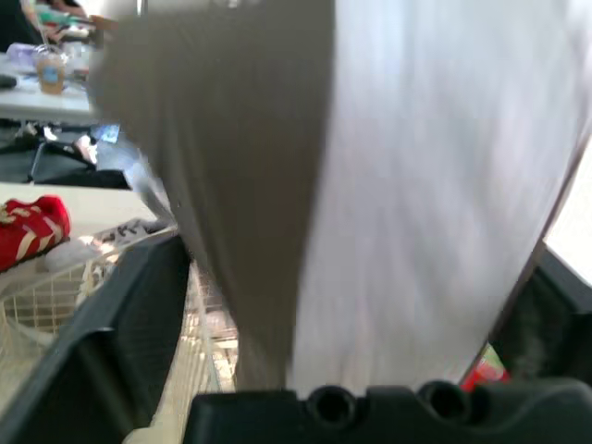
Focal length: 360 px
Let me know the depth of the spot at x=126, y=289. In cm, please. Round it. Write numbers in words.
seven centimetres

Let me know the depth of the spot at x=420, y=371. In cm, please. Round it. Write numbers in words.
seven centimetres

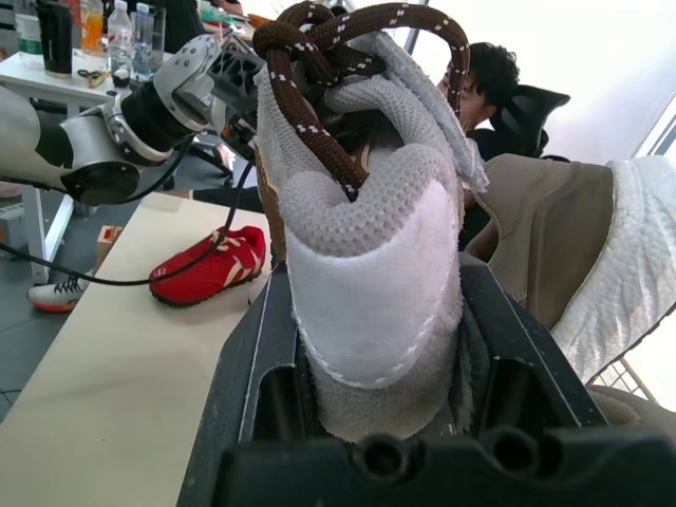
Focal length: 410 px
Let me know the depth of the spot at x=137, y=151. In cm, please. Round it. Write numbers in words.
thirty-seven centimetres

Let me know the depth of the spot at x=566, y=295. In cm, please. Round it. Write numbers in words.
twenty-two centimetres

